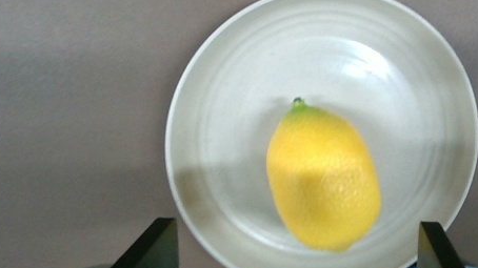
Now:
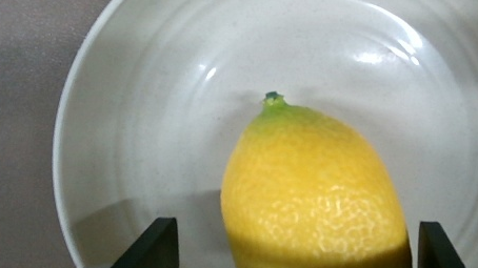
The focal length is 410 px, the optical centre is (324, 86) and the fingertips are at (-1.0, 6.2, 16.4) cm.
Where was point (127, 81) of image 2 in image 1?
[206, 89]
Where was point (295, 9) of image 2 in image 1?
[311, 45]
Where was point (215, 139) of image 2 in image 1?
[258, 126]
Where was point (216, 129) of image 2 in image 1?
[259, 120]
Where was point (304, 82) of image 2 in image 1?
[316, 91]
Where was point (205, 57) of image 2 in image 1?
[253, 74]
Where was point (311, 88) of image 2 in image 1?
[320, 95]
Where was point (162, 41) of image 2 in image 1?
[227, 64]
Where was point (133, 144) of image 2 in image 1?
[206, 129]
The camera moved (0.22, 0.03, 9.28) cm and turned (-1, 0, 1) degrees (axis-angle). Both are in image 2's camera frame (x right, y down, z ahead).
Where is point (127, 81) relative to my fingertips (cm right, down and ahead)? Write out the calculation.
Same point in image 1: (206, 89)
Lens distortion: small
With the camera's turn undone = (206, 89) rotated by (1, 0, -1) degrees = (206, 84)
Parallax in x = 206 - 127 = 79 px
Pixels from centre = 206 - 324 = -118 px
Depth = (focal length * move right - pixels from centre * move ahead) / parallax = (410 * 0.22 - (-118) * 9.28) / 79 = (90.2 - (-1095.04)) / 79 = 1185.24 / 79 = 15.0 cm
Right of the camera = (x - centre x) * depth / focal length = (127 - 324) * 15.0 / 410 = -7.2 cm
Down from the camera = (y - centre y) * depth / focal length = (81 - 86) * 15.0 / 410 = -0.2 cm
Offset = (right, down, depth) - fingertips = (-7.2, -0.2, 15.0) - (-1.0, 6.2, 16.4) = (-6.2, -6.4, -1.4) cm
Would closing now pinch that exact spot? no
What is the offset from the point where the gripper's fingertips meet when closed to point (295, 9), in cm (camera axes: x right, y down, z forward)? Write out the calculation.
Same point in image 1: (311, 45)
Lens distortion: small
With the camera's turn undone = (311, 45) rotated by (1, 0, -1) degrees = (310, 38)
Parallax in y = 38 - 9 = 29 px
Pixels from centre = 38 - 86 = -48 px
Depth = (focal length * move down - pixels from centre * move ahead) / parallax = (410 * 0.03 - (-48) * 9.28) / 29 = (12.3 - (-445.44)) / 29 = 457.74 / 29 = 15.8 cm
Right of the camera = (x - centre x) * depth / focal length = (295 - 324) * 15.8 / 410 = -1.1 cm
Down from the camera = (y - centre y) * depth / focal length = (9 - 86) * 15.8 / 410 = -3.0 cm
Offset = (right, down, depth) - fingertips = (-1.1, -3.0, 15.8) - (-1.0, 6.2, 16.4) = (-0.1, -9.2, -0.6) cm
Would closing now pinch that exact spot? no
